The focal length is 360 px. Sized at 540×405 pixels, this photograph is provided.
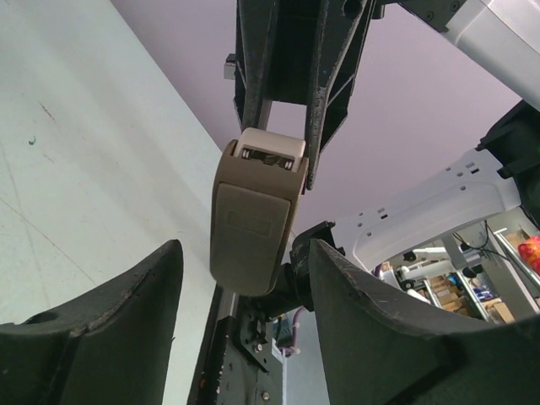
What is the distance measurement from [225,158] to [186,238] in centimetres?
34.8

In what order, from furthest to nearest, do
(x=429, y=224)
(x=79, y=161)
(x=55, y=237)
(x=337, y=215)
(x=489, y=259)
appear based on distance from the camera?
(x=489, y=259)
(x=337, y=215)
(x=429, y=224)
(x=79, y=161)
(x=55, y=237)

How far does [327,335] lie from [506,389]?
0.246ft

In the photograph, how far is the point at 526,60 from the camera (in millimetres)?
294

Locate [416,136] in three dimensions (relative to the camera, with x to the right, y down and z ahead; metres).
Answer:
(0.281, -0.128, 0.717)

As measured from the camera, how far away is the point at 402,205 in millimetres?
429

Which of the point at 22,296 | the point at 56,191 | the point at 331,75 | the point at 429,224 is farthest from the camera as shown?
the point at 429,224

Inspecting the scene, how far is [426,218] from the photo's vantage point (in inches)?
16.14

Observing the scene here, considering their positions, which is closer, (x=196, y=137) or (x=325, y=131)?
(x=325, y=131)

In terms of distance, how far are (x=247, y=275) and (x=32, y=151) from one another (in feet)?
0.856

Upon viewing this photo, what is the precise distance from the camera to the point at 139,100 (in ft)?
1.633

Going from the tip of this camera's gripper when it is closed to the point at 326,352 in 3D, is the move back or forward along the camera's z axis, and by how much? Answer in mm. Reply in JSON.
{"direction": "back", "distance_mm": 35}

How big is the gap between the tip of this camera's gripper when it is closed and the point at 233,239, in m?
0.028

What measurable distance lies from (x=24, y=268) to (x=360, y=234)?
34.4 centimetres

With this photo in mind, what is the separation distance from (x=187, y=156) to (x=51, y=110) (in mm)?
234

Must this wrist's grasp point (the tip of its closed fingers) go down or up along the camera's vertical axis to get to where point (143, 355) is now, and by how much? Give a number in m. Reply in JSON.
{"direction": "down", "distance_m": 0.021}

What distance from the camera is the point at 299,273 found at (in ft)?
1.545

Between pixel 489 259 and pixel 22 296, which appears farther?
pixel 489 259

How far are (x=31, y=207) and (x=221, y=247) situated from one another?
22.1 cm

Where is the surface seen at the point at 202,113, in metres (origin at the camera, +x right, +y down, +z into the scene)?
(-0.135, -0.175, 0.708)

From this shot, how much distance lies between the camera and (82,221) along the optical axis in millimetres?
308

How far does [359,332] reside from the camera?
3.23 inches

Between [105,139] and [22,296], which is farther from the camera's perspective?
[105,139]

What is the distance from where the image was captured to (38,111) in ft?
1.050

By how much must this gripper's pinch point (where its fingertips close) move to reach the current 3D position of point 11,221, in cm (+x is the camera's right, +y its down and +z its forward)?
(-17.6, -0.5, 10.0)

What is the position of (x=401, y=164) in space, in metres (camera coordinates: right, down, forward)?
(0.263, -0.077, 0.747)

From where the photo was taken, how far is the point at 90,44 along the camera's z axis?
0.455 m
